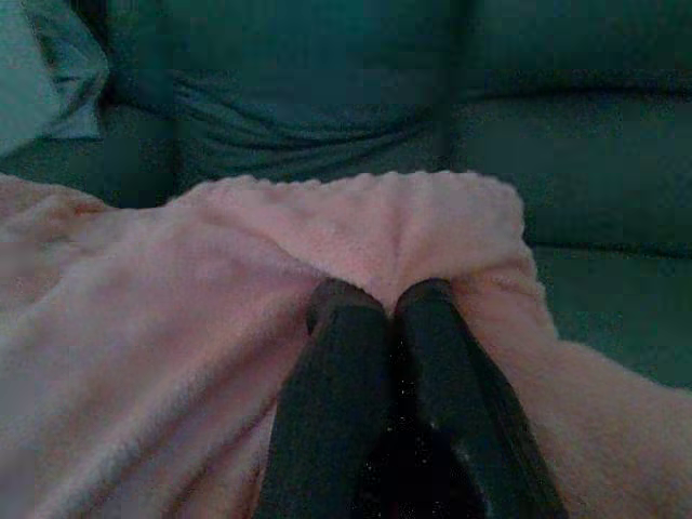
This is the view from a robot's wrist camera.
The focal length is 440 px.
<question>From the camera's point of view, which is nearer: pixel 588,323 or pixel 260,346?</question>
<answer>pixel 260,346</answer>
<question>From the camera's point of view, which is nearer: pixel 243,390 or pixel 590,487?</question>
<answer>pixel 590,487</answer>
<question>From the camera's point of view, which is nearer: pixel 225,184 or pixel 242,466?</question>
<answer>pixel 242,466</answer>
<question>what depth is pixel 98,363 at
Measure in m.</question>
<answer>approximately 0.086 m</answer>
